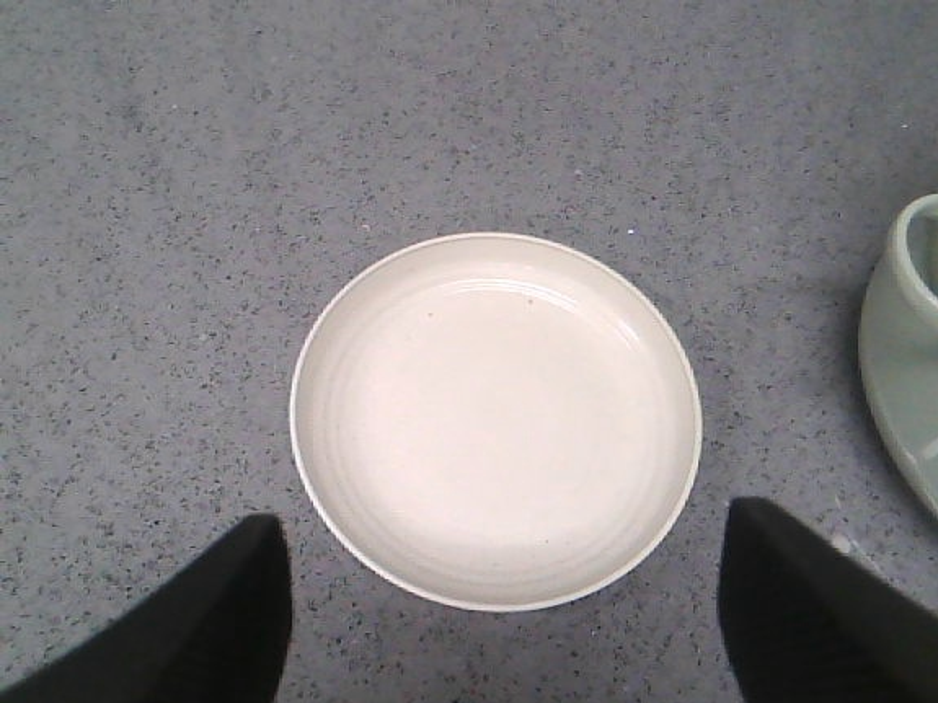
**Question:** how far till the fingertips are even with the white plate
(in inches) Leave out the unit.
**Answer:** 10.1

